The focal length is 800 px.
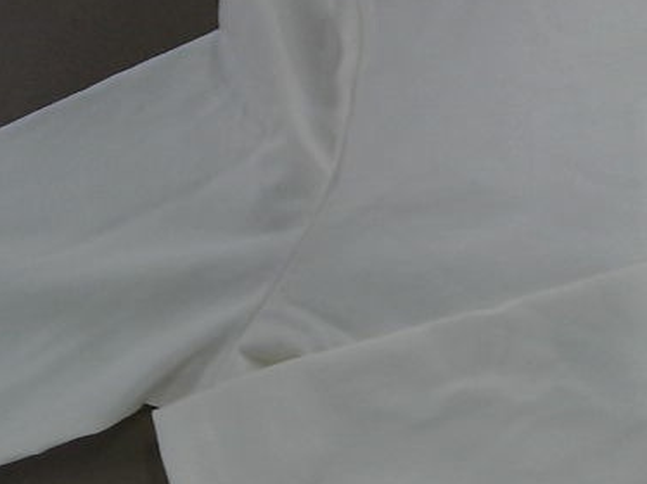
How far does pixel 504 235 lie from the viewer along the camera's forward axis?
0.29m

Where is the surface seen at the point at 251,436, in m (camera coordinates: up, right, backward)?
(-0.070, -0.026, -0.284)

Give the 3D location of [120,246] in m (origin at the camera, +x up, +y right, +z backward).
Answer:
(-0.002, -0.081, -0.317)

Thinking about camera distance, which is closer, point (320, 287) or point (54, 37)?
point (320, 287)

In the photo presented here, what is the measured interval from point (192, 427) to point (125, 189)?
0.10 meters

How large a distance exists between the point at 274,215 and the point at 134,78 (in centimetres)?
8.9

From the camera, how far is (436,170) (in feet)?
0.98

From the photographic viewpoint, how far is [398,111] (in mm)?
309

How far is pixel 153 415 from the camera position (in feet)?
0.97

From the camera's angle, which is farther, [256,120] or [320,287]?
[256,120]

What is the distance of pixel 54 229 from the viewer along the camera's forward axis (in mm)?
325

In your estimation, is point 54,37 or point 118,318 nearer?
point 118,318

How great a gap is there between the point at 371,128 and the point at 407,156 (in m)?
0.02

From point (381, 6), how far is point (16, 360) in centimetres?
20.2

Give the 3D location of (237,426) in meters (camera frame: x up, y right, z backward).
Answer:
(-0.067, -0.031, -0.287)

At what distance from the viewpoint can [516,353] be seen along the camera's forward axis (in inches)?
10.81

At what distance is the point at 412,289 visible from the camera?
28.9cm

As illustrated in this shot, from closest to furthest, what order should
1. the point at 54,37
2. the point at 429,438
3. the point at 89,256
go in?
the point at 429,438 → the point at 89,256 → the point at 54,37

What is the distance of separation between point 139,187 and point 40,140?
53 millimetres

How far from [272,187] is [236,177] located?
0.052 feet

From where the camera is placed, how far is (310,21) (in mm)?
326

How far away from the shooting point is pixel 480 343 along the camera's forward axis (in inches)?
10.95

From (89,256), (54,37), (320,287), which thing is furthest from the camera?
(54,37)
